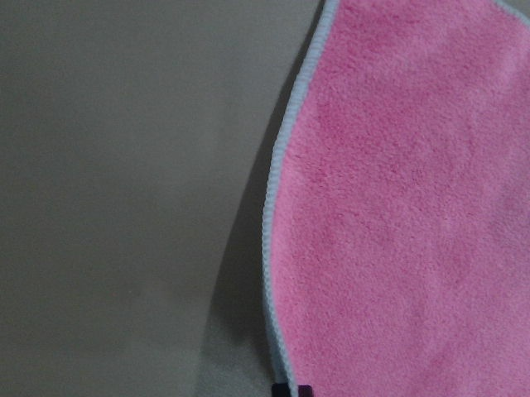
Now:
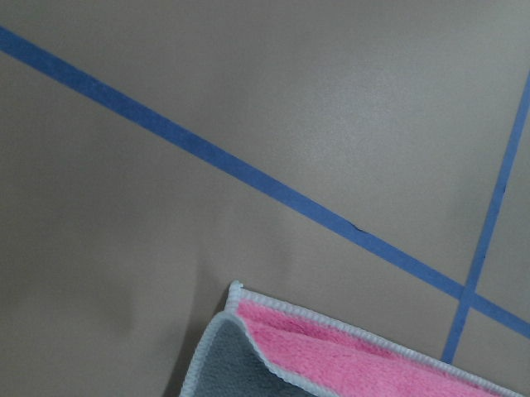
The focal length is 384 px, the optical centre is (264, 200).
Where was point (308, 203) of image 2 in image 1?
out of view
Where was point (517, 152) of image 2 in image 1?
out of view
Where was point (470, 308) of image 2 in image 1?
out of view
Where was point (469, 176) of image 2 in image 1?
out of view
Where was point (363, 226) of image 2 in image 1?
out of view
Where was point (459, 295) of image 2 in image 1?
out of view
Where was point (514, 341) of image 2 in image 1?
out of view
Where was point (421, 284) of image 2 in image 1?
out of view
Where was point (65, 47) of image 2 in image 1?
out of view
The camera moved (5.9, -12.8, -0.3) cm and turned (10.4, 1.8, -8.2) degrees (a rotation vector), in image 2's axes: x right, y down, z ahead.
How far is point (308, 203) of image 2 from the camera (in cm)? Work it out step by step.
In image 1: out of view, so can't triangulate
Estimated depth ≈ 21.9 cm
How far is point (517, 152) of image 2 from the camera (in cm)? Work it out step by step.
In image 1: out of view, so can't triangulate
Estimated depth ≈ 28.0 cm
